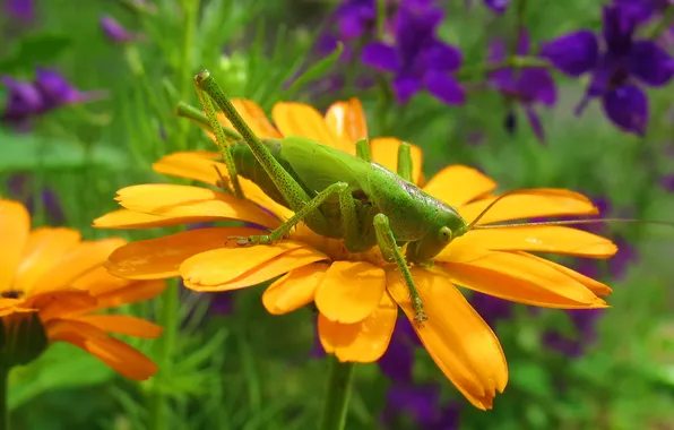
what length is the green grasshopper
around 4.9 centimeters

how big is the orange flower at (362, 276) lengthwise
around 5.6 centimeters

